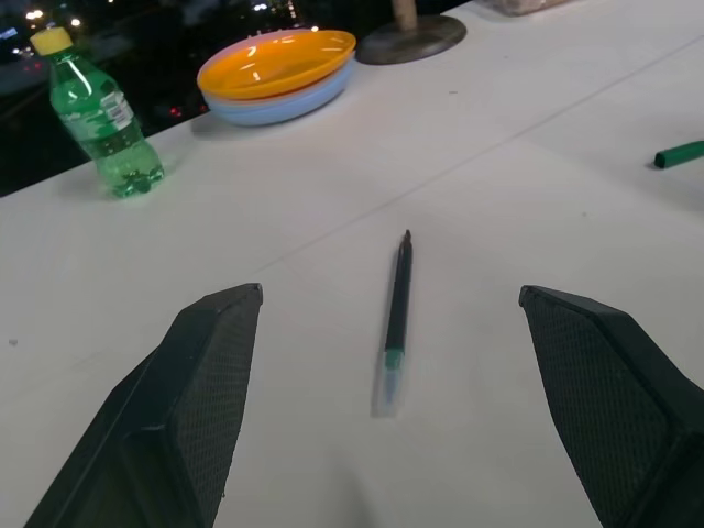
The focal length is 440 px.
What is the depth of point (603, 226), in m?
0.26
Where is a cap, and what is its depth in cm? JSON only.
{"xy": [50, 41], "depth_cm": 37.4}
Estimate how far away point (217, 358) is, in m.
0.07
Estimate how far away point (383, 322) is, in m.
0.24
